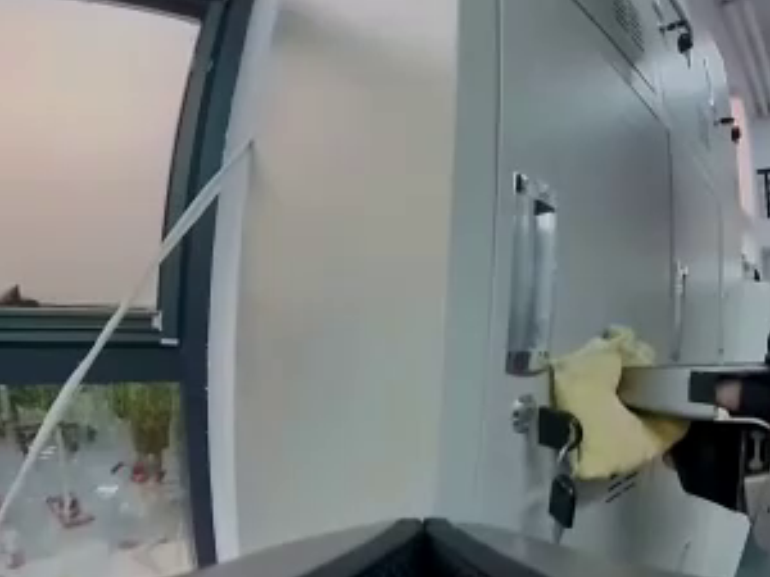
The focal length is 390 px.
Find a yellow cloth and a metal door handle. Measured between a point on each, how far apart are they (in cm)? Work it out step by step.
Yellow cloth: at (619, 442), depth ~ 21.3 cm
Metal door handle: at (535, 198), depth ~ 20.6 cm
Difference across the image ~ 15.2 cm
Depth difference = 21.3 - 20.6 = 0.7 cm
Distance = sqrt(difference across the image**2 + depth difference**2) = sqrt(15.2**2 + 0.7**2) = 15.2 cm
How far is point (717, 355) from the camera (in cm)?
54.8
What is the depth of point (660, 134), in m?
0.35
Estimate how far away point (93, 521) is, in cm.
99.9
